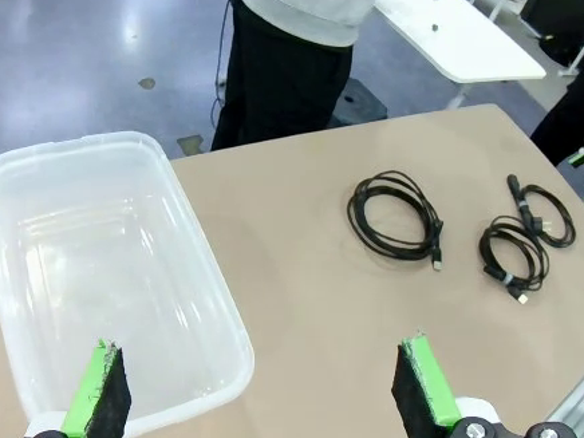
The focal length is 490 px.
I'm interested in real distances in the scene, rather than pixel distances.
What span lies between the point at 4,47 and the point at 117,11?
0.687 m

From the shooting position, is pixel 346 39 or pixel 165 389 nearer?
pixel 165 389

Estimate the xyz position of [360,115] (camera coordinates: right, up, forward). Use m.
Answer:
(0.250, 0.370, 1.712)

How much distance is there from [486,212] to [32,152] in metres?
0.747

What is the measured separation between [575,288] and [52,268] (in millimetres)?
871

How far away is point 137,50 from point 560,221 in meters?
2.065

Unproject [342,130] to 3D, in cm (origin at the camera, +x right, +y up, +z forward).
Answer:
(9.0, 15.8, 85.6)

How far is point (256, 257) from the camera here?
634 mm

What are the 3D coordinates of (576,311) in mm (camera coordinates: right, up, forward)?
(523, -165, 774)

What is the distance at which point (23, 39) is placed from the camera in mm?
2051

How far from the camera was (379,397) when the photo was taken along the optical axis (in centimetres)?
56.4

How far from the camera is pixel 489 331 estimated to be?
683 mm

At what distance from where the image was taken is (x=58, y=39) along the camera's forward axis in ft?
6.958

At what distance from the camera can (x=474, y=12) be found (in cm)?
158.0

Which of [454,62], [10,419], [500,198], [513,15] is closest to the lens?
[10,419]

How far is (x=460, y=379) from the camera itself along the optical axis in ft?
2.015

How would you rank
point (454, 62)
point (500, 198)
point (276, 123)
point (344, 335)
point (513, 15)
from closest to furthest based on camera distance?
point (344, 335) → point (500, 198) → point (276, 123) → point (454, 62) → point (513, 15)

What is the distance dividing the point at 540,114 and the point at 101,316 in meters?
3.209

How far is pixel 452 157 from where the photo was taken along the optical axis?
0.920 metres

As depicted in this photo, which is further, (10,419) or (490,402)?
(490,402)

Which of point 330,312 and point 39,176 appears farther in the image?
point 330,312

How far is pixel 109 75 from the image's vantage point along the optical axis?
2.063 m

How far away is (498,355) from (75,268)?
1.956 feet
